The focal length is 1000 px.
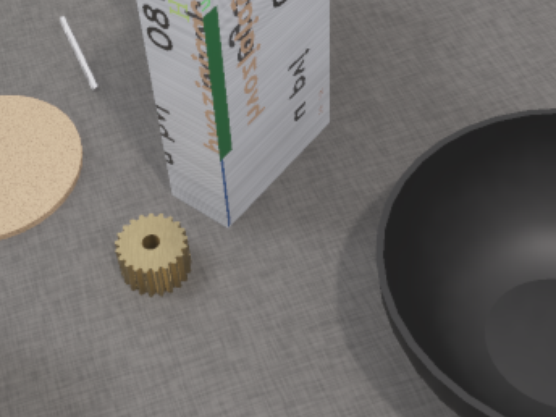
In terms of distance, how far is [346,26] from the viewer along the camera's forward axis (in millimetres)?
594

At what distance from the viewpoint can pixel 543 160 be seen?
0.47 metres

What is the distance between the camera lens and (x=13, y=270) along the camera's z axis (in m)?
0.49

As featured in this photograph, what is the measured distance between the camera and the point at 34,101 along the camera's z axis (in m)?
0.56

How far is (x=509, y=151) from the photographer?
0.47 m

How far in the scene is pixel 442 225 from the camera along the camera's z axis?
468 mm

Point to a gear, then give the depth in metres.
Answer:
(154,254), 0.471 metres

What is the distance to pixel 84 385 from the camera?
1.486ft
